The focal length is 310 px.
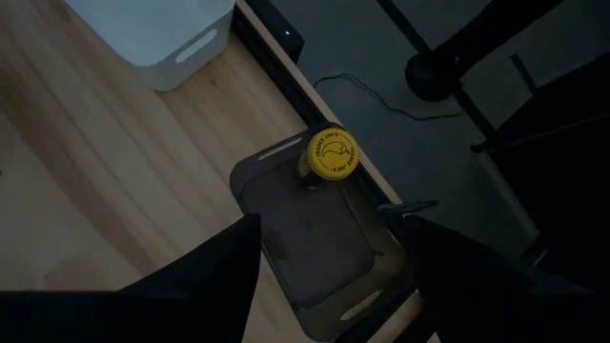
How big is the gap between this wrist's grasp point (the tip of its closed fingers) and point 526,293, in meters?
0.061

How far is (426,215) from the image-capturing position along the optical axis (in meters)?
1.344

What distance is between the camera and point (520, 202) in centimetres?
141.1

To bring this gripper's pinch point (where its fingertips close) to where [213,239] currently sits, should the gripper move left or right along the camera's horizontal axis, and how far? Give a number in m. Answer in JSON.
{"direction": "left", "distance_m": 0.036}

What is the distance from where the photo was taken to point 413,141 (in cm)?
139.0

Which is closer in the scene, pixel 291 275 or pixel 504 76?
pixel 291 275

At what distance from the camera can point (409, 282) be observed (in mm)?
396

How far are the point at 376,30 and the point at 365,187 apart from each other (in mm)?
1267

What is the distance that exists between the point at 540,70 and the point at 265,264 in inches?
75.01

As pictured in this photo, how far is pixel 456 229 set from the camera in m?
1.364

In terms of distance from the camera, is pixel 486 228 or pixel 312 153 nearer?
pixel 312 153

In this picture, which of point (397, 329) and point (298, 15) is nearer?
point (397, 329)

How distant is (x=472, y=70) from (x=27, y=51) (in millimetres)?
1673

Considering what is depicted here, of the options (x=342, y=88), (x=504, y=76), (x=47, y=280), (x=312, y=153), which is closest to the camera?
(x=312, y=153)

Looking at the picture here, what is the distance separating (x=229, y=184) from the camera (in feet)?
1.247

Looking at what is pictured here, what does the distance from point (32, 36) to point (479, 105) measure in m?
1.632

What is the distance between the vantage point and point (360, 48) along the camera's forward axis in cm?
141.1

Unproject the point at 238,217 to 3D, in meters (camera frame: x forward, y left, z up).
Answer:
(0.376, 0.083, -0.054)

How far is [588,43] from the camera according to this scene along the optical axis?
173.4 cm

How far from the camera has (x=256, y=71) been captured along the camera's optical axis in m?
0.413

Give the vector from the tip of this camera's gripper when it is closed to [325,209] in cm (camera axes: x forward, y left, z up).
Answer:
(28.9, -1.3, -2.8)

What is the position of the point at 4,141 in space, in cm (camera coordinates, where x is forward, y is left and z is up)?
(33.6, 33.1, 3.4)

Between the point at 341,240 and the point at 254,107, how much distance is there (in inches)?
8.10

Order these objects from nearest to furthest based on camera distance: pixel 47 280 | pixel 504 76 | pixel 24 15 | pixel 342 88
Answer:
pixel 47 280 → pixel 24 15 → pixel 342 88 → pixel 504 76

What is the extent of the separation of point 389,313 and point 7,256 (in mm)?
425

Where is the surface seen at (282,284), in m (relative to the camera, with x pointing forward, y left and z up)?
(0.369, 0.029, -0.133)

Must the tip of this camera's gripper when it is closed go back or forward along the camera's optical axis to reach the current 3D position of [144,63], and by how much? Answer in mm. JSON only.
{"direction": "forward", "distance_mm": 195}
